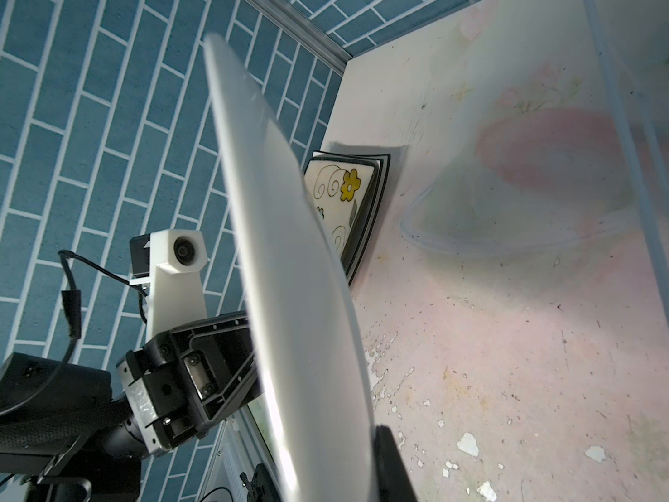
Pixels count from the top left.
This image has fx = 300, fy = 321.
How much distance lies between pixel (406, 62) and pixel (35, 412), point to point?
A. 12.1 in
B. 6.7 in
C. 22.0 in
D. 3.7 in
C.
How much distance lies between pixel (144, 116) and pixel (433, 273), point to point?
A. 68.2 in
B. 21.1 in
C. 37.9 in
B.
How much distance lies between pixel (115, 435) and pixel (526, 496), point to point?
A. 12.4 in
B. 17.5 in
A.
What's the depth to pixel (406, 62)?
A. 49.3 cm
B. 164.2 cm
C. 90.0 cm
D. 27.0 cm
A.
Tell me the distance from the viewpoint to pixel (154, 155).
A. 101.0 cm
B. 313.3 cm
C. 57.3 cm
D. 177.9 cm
C.
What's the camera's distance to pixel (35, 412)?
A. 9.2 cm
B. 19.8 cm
B.
